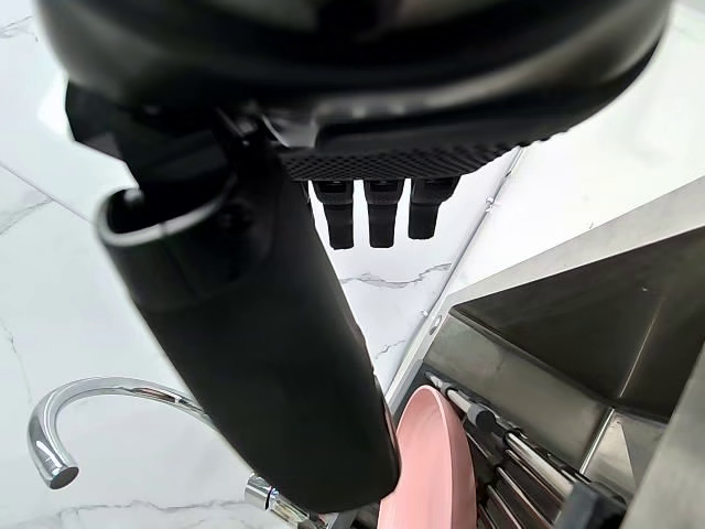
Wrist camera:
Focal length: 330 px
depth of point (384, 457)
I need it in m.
0.079
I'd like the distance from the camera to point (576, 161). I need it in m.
0.534
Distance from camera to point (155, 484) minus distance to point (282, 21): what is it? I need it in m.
0.466
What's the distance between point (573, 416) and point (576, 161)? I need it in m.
0.395
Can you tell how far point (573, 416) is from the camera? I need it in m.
0.359
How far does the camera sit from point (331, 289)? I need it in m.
0.065
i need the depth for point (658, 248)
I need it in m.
0.112
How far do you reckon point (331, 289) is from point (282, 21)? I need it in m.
0.042
